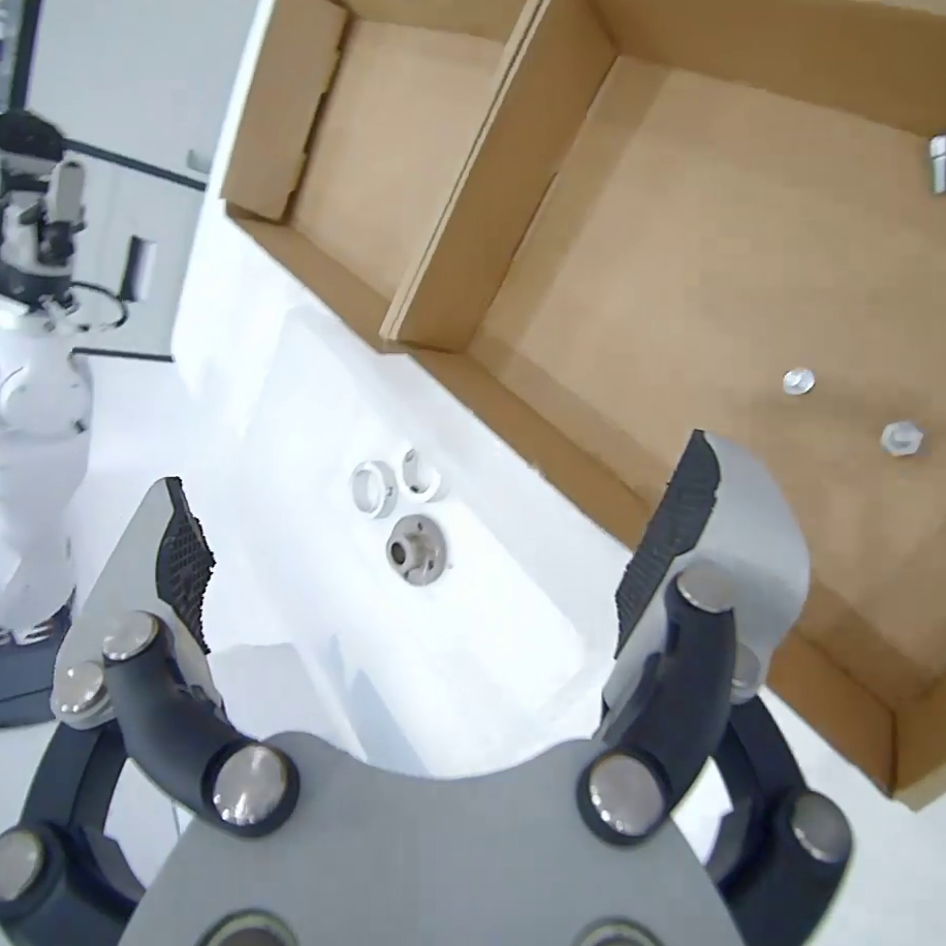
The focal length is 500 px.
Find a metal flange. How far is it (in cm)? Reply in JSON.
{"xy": [418, 547], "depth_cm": 37.4}
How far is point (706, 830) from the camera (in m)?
0.25
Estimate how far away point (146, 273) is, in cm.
91.0
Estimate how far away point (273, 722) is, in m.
0.49
